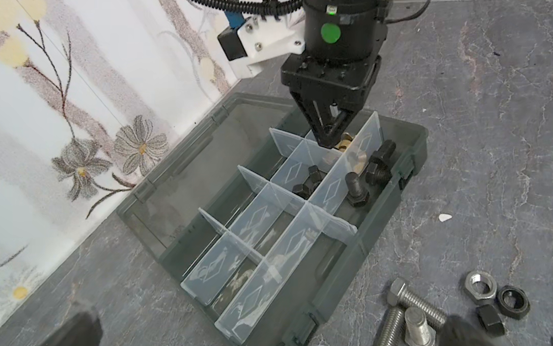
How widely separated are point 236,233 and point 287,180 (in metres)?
0.092

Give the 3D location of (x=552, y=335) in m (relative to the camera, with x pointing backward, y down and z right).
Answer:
(-0.287, 0.117, 0.216)

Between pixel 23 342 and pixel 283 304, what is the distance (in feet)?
1.272

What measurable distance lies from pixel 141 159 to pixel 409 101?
1.623 ft

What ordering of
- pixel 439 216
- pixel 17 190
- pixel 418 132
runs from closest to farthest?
pixel 439 216 → pixel 418 132 → pixel 17 190

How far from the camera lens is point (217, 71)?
0.740 meters

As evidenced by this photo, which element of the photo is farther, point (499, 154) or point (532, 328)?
point (499, 154)

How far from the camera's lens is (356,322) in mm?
347

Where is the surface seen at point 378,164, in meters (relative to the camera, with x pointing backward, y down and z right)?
(-0.423, -0.012, 0.125)

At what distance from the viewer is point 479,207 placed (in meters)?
0.367

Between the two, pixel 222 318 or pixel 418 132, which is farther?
pixel 418 132

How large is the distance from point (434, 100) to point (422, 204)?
169 mm

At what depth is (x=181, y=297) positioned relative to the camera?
0.440 meters

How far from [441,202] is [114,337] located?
41.9cm

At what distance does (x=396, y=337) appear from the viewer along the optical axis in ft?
1.035

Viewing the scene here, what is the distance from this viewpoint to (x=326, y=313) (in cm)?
34.6

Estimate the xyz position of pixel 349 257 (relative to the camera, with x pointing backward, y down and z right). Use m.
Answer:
(-0.346, 0.074, 0.071)

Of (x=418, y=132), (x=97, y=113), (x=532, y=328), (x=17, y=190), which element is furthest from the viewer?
(x=97, y=113)

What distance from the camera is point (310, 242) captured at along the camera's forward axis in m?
0.404

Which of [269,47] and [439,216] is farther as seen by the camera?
[439,216]

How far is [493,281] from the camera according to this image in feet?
1.057

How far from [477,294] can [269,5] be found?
295 mm

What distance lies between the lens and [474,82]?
0.474 meters
